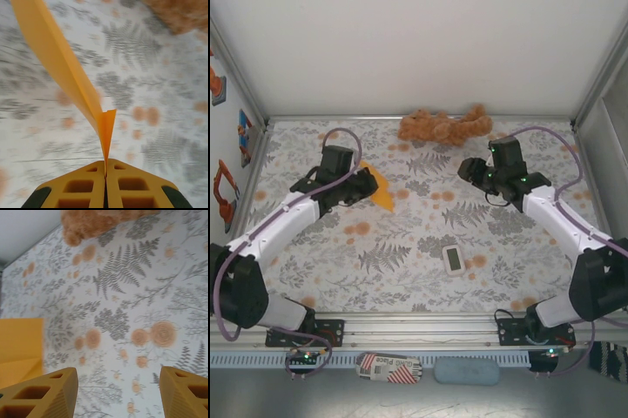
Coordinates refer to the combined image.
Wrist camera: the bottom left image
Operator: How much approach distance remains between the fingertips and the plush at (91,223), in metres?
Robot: 0.276 metres
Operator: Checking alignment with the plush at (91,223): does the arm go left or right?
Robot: left
